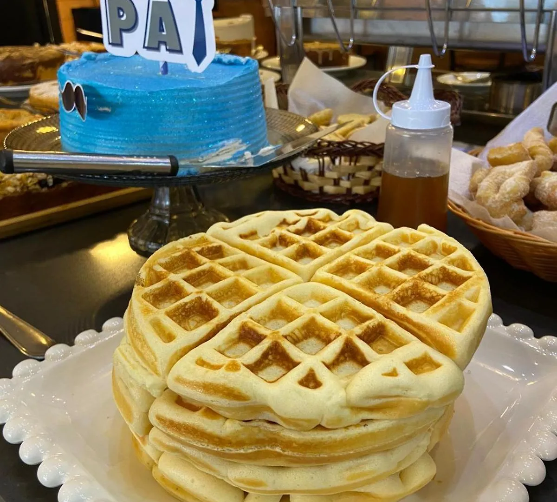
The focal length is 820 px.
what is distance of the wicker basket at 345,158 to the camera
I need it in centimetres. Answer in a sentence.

The distance from the camera to the wicker basket at 345,158 is 82.8 cm.

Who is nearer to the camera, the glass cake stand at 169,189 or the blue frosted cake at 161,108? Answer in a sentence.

Looking at the glass cake stand at 169,189 and the blue frosted cake at 161,108, the camera sits closer to the blue frosted cake.

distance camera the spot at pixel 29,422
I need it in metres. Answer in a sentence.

Seen from the camera, the spot at pixel 29,422 lies at a depth of 0.570 m.

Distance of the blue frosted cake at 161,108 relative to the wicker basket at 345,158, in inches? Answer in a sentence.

From the wicker basket at 345,158 to the blue frosted cake at 161,108 it is 8.5 in.

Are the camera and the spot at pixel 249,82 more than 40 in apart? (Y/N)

N

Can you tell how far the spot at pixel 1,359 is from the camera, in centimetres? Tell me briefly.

The spot at pixel 1,359 sits 64.7 cm from the camera.

